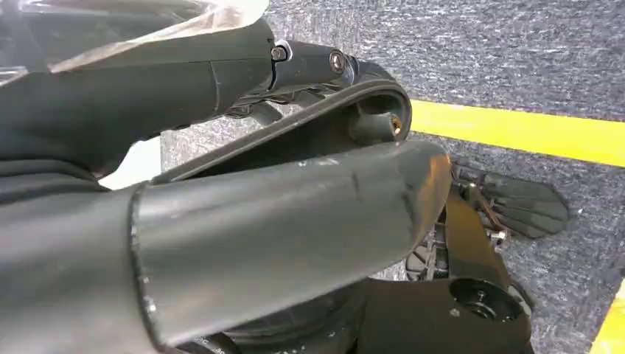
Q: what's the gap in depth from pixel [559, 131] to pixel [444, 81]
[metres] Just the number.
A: 0.100
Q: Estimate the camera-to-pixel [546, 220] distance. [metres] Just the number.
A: 0.552
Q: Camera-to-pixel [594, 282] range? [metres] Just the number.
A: 0.538
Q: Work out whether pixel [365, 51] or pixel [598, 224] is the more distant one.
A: pixel [365, 51]
